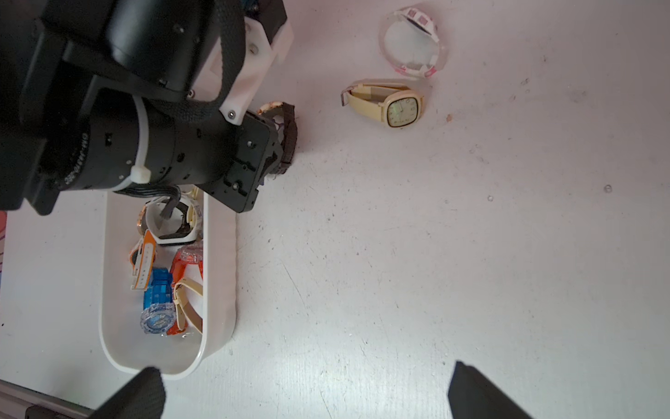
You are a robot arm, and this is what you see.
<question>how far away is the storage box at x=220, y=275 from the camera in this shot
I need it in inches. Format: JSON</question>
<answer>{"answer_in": 13.0}</answer>
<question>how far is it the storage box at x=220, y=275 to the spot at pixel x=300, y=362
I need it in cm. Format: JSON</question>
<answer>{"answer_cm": 12.0}</answer>
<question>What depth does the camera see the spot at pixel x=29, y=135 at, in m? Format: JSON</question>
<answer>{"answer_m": 0.115}</answer>
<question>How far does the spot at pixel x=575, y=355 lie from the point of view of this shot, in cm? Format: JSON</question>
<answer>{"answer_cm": 25.2}</answer>
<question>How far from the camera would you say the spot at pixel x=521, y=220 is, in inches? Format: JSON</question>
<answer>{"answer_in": 10.7}</answer>
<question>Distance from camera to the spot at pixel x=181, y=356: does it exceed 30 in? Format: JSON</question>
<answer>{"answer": false}</answer>
